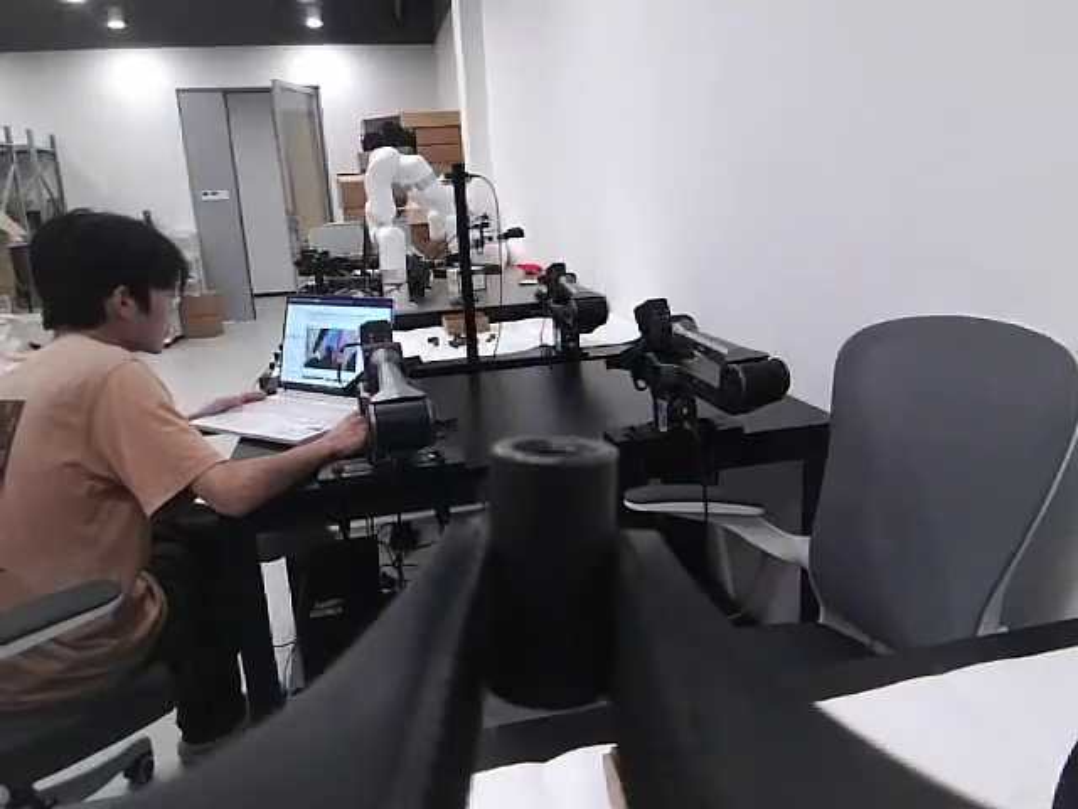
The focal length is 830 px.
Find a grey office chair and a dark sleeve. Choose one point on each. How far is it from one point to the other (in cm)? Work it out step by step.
Grey office chair: at (960, 489), depth ≈ 113.2 cm
Dark sleeve: at (548, 489), depth ≈ 10.8 cm
Gap across the image ≈ 58.5 cm
Depth gap = 113.2 − 10.8 = 102.4 cm
Straight-line distance = √(gap across the image² + depth gap²) = √(58.5² + 102.4²) = 117.9 cm
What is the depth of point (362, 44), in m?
6.517
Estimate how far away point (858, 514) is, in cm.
133.5
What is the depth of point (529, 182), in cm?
378.5
